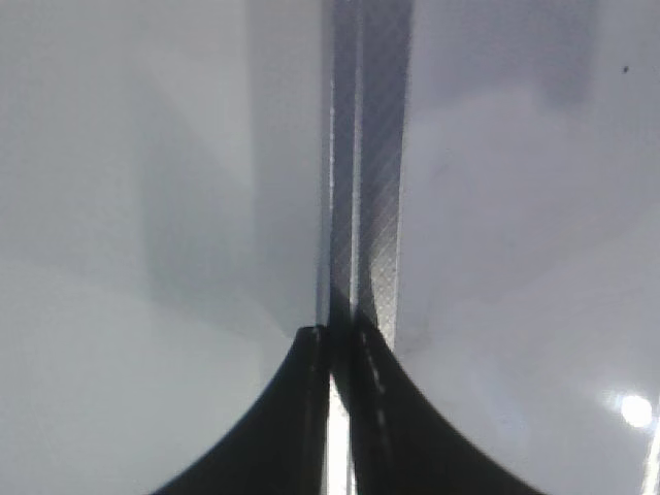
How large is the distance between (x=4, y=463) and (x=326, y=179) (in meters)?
0.12

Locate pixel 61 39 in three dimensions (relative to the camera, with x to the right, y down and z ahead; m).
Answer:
(-0.057, -0.040, 0.108)

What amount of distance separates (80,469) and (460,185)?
0.13 metres

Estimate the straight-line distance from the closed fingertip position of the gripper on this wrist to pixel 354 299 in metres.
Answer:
0.02

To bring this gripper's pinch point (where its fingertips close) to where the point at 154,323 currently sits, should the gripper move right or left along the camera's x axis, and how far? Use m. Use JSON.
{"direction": "left", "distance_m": 0.047}

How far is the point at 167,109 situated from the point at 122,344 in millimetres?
61

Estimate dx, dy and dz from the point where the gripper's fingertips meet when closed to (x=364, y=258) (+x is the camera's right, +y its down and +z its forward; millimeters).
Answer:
(6, -25, 4)

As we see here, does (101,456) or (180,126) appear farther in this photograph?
(101,456)

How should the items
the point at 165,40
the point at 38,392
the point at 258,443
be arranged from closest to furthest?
the point at 258,443
the point at 165,40
the point at 38,392

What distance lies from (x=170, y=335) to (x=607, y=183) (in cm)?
11.9

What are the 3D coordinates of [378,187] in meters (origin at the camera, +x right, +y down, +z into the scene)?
(0.012, -0.010, 0.120)

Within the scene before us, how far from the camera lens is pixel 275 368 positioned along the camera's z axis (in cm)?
13.8

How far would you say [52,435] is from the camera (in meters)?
0.14

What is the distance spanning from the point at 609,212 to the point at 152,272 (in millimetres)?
119

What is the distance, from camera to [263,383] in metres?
0.14

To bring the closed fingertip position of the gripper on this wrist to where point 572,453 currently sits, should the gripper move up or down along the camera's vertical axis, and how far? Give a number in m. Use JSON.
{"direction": "down", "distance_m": 0.037}

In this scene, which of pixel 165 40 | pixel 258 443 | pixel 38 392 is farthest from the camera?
pixel 38 392

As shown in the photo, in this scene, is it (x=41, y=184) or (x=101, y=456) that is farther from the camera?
(x=101, y=456)

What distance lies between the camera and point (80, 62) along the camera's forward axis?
110mm

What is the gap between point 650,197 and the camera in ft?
0.44

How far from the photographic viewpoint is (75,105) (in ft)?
0.37

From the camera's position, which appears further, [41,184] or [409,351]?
[409,351]

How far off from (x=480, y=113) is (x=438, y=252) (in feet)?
0.12

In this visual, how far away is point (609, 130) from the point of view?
0.419 ft

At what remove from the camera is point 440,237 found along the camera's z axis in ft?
0.43

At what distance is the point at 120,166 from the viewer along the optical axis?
11.8 centimetres

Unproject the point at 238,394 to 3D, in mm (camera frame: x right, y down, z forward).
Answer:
(-25, 45, 139)
